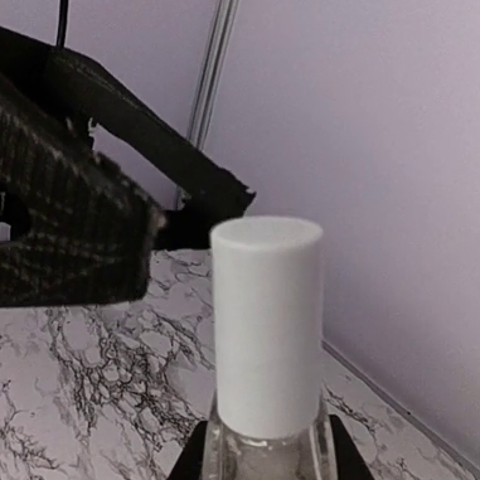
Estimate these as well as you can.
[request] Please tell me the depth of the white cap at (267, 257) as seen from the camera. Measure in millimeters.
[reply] 53
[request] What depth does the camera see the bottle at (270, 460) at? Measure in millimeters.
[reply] 62
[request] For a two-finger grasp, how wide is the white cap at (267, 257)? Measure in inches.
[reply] 0.6
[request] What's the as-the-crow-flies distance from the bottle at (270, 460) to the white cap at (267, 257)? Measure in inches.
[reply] 1.4
